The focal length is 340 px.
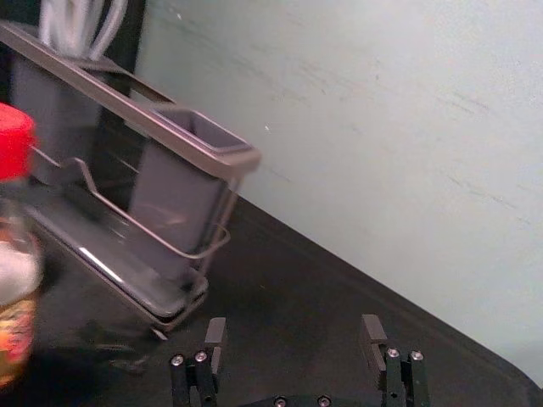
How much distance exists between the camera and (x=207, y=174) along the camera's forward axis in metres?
0.23

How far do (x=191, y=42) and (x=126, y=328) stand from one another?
28.92 inches

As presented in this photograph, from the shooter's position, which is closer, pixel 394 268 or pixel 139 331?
pixel 139 331

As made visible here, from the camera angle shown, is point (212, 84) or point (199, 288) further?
point (212, 84)

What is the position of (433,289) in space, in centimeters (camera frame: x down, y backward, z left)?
(19.3, -75.1, -36.9)

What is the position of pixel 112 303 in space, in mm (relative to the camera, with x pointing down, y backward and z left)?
(84, -279, 133)

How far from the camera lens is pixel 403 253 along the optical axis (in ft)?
2.48

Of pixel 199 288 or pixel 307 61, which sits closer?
pixel 199 288

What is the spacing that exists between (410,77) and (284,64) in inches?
10.43

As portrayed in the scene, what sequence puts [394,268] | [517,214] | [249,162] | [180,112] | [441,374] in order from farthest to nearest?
[394,268] → [517,214] → [441,374] → [180,112] → [249,162]

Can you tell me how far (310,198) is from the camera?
2.645ft

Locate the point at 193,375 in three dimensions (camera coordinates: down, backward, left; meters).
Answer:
(0.067, -0.131, 0.030)

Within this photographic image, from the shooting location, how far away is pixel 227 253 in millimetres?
406

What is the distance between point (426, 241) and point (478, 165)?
0.19 metres

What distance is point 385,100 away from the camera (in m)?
0.68

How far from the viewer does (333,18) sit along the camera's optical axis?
0.68 metres

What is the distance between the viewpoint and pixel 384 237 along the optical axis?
2.499 feet

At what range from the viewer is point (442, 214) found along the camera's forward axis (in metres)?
0.70

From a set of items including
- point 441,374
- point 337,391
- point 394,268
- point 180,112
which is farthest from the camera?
point 394,268

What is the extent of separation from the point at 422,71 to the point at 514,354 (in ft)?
2.09

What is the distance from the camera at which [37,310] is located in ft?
0.82

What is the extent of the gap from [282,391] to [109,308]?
162 mm

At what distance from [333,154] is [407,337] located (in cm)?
44.2
